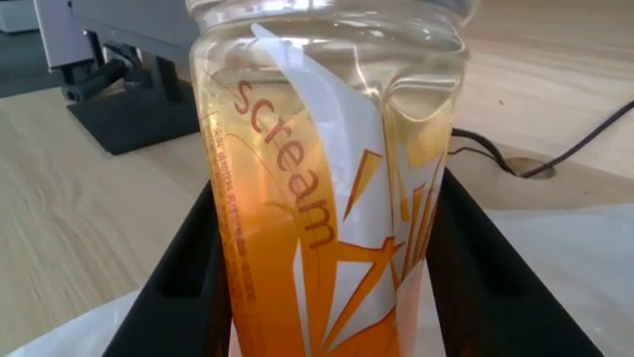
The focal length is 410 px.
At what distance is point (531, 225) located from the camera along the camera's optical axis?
295 mm

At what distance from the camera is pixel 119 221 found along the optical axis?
312 millimetres

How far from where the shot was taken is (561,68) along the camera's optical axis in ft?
1.172

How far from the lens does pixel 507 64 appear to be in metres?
0.387

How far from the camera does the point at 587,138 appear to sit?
1.168 feet

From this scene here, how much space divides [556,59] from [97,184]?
0.418m

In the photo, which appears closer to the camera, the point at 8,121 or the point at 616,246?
the point at 616,246

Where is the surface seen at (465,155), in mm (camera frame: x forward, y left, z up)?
(387, -137, 21)

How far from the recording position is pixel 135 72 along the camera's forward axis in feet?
2.173

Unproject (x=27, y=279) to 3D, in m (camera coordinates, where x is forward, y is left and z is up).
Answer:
(0.257, 0.190, -0.066)

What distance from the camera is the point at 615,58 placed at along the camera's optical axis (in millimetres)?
329

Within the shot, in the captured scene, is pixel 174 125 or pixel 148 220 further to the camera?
pixel 174 125

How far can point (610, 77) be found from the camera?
0.335 meters

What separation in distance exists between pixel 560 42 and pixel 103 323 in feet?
1.305

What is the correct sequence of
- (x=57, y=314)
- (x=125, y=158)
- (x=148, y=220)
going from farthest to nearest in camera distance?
(x=125, y=158) > (x=148, y=220) > (x=57, y=314)

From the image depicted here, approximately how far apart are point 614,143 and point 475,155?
0.105 m

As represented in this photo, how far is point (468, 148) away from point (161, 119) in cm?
34.0

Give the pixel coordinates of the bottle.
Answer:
(327, 150)
